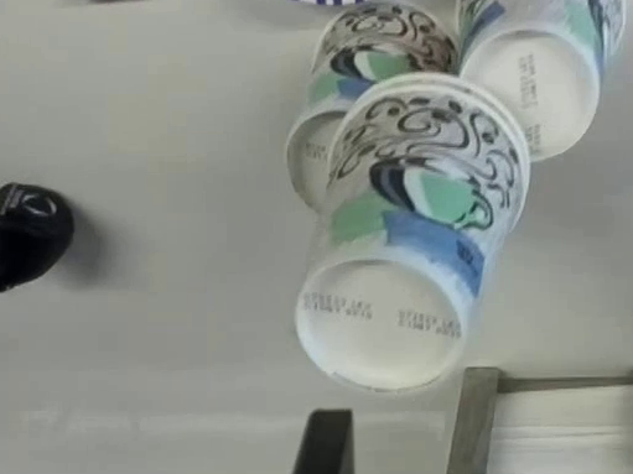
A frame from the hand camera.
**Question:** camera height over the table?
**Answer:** approximately 487 mm

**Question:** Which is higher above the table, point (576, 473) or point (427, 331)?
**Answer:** point (427, 331)

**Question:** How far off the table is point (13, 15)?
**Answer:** approximately 0 mm

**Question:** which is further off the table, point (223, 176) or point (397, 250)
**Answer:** point (397, 250)

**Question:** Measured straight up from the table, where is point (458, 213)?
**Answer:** approximately 203 mm

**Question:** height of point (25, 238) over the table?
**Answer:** approximately 47 mm

